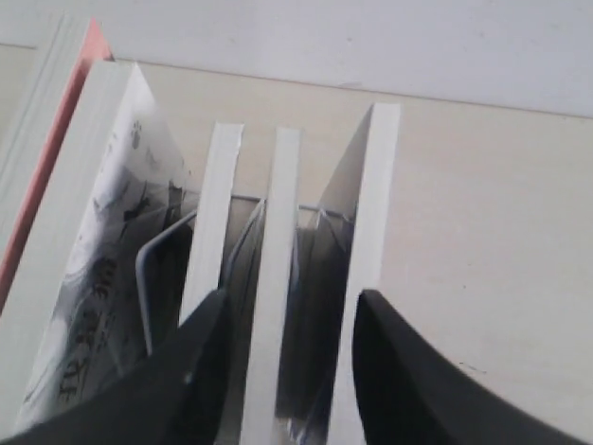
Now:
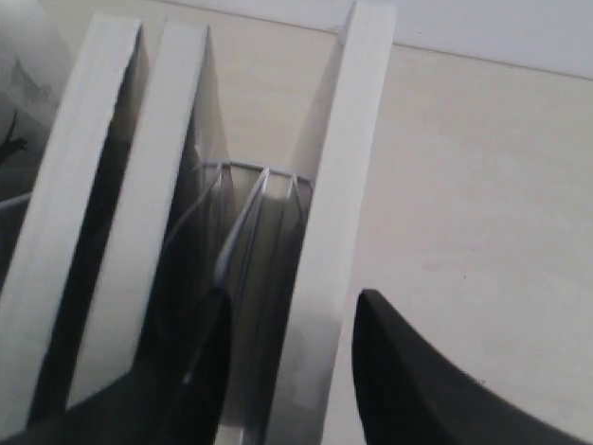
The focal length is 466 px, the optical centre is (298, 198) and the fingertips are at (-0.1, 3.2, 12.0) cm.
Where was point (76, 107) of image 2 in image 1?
[211, 181]
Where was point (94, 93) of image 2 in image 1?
[221, 172]
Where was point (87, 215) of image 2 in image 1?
[223, 256]
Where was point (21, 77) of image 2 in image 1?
[149, 156]
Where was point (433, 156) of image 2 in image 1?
[438, 188]
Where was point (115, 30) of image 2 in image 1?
[229, 131]
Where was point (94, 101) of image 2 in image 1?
[221, 177]
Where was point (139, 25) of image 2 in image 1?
[243, 126]
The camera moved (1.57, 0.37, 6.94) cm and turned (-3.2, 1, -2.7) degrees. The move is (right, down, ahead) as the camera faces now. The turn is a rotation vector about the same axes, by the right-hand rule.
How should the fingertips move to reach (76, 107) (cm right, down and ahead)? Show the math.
Same point in image 1: (211, 181)
Lens distortion: small
Corrected for the turn = (211, 181) rotated by (3.2, -1, 2.7) degrees = (204, 150)
Shift in x = 204 − 76 = 128 px
Pixels from centre = 204 − 298 = -94 px
Depth = (focal length × move right − pixels from centre × move ahead) ÷ shift = (466 × 1.57 − (-94) × 6.94) ÷ 128 = (731.62 − (-652.36)) ÷ 128 = 1383.98 ÷ 128 = 10.8 cm
Right of the camera = (x − centre x) × depth ÷ focal length = (76 − 298) × 10.8 ÷ 466 = -5.1 cm
Down from the camera = (y − centre y) × depth ÷ focal length = (107 − 198) × 10.8 ÷ 466 = -2.1 cm
From the fingertips = (right, down, depth) − fingertips = (-5.1, -2.1, 10.8) − (-0.1, 3.2, 12.0) = (-5.0, -5.3, -1.2) cm
Would closing now pinch that exact spot? no
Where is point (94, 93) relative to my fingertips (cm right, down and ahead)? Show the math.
Same point in image 1: (221, 172)
Lens distortion: small
Corrected for the turn = (221, 172) rotated by (3.2, -1, 2.7) degrees = (214, 142)
Shift in x = 214 − 94 = 120 px
Pixels from centre = 214 − 298 = -84 px
Depth = (focal length × move right − pixels from centre × move ahead) ÷ shift = (466 × 1.57 − (-84) × 6.94) ÷ 120 = (731.62 − (-582.96)) ÷ 120 = 1314.58 ÷ 120 = 11.0 cm
Right of the camera = (x − centre x) × depth ÷ focal length = (94 − 298) × 11.0 ÷ 466 = -4.8 cm
Down from the camera = (y − centre y) × depth ÷ focal length = (93 − 198) × 11.0 ÷ 466 = -2.5 cm
From the fingertips = (right, down, depth) − fingertips = (-4.8, -2.5, 11.0) − (-0.1, 3.2, 12.0) = (-4.7, -5.7, -1.0) cm
Would closing now pinch that exact spot? no
